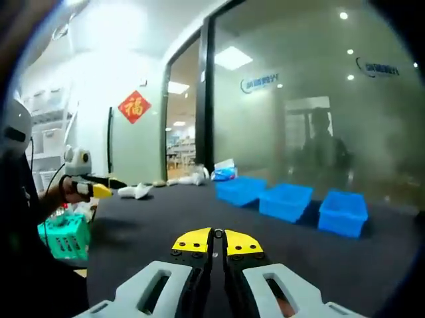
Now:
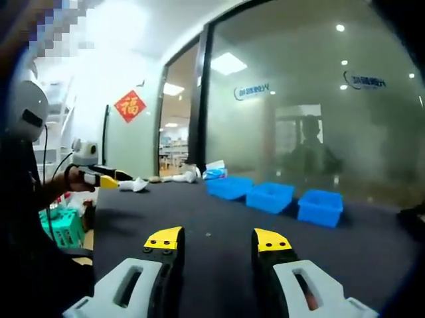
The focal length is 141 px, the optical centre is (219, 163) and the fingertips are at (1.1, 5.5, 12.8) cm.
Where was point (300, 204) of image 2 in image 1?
[321, 211]
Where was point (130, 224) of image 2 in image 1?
[130, 234]
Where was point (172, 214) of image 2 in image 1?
[177, 223]
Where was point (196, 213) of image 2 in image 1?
[204, 221]
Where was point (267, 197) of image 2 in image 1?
[282, 201]
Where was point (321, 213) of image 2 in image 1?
[344, 221]
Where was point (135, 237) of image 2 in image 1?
[133, 249]
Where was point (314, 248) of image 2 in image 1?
[339, 264]
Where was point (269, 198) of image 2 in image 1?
[285, 203]
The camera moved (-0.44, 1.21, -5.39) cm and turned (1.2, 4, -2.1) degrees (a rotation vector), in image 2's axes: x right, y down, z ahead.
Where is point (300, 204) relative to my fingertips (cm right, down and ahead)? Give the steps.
In image 1: (321, 211)
Lens distortion: too large to triangulate
Depth by eye ≈ 29.7 cm
Right of the camera ≈ 20.2 cm
Down from the camera ≈ 10.2 cm
From the fingertips = (right, down, depth) − fingertips = (20.2, 10.2, 29.7) − (1.1, 5.5, 12.8) = (19.1, 4.7, 16.9) cm
Between the fingers? no
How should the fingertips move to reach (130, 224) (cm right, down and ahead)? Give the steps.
In image 1: (130, 234)
Lens distortion: too large to triangulate
Depth by eye ≈ 25.0 cm
Right of the camera ≈ -20.0 cm
Down from the camera ≈ 13.8 cm
From the fingertips = (right, down, depth) − fingertips = (-20.0, 13.8, 25.0) − (1.1, 5.5, 12.8) = (-21.1, 8.3, 12.2) cm
Between the fingers? no
